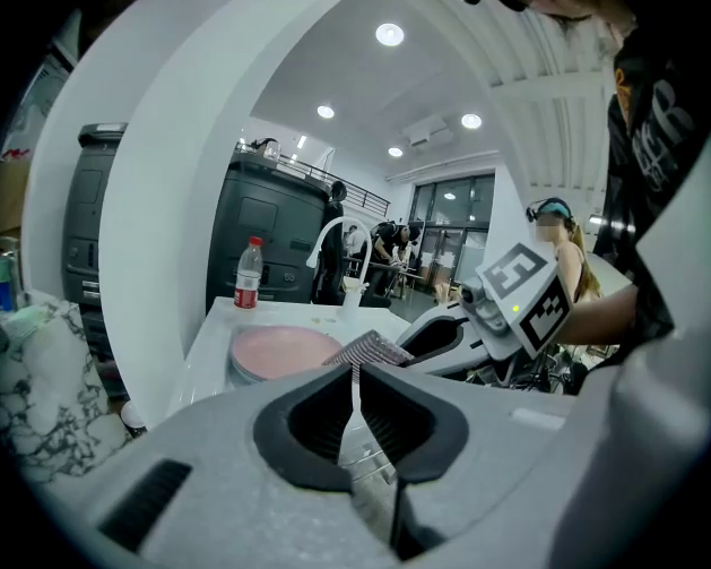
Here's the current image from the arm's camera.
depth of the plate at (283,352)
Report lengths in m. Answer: About 0.371 m.
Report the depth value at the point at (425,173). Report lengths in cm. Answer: About 492.2 cm.
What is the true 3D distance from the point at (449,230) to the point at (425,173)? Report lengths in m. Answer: About 2.166 m.
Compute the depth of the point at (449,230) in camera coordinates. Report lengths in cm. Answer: About 473.1 cm.
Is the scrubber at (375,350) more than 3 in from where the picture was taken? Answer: Yes.
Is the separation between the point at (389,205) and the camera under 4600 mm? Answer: No.
